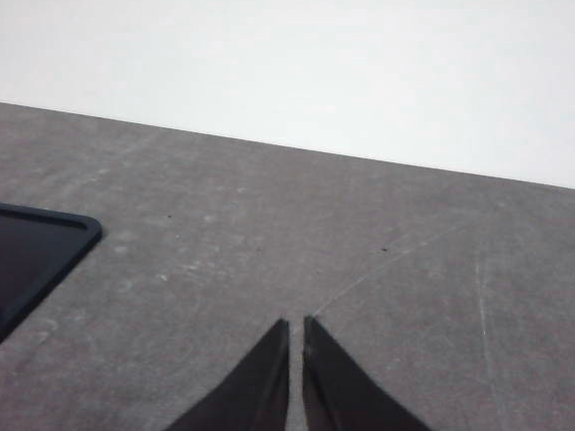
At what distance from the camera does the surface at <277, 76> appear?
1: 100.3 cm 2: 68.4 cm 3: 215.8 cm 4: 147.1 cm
2
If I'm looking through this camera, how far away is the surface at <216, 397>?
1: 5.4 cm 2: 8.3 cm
2
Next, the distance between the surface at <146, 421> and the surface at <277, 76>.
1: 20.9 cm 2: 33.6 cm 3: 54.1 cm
3
